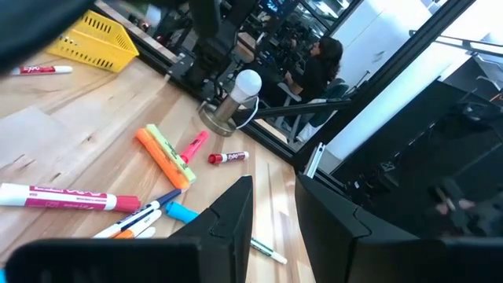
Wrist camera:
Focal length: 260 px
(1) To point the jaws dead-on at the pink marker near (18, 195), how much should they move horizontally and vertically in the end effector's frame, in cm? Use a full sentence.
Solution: The move is 21.7 cm to the left and 6.3 cm down.
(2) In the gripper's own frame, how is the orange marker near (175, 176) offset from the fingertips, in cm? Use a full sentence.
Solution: Move the gripper 12.3 cm to the left, 11.5 cm down and 23.3 cm forward.
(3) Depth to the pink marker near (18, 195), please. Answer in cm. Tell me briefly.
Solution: Its depth is about 22.2 cm.
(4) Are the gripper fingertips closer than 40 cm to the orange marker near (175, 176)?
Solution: Yes
